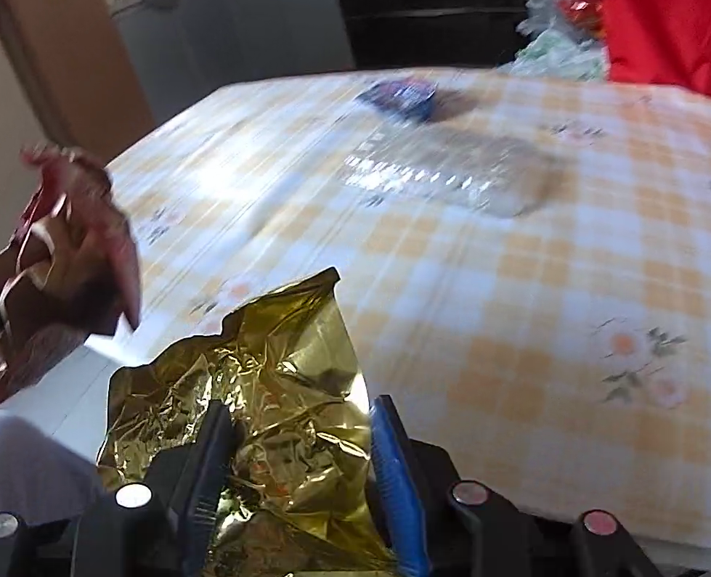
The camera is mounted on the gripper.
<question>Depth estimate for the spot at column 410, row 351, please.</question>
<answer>26.0cm</answer>
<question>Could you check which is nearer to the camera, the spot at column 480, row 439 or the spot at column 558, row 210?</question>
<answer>The spot at column 480, row 439</answer>
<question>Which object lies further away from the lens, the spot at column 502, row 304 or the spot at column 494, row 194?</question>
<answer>The spot at column 494, row 194</answer>
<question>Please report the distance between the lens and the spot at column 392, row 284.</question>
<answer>30.5cm</answer>
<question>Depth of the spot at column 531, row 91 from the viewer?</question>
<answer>52.2cm</answer>
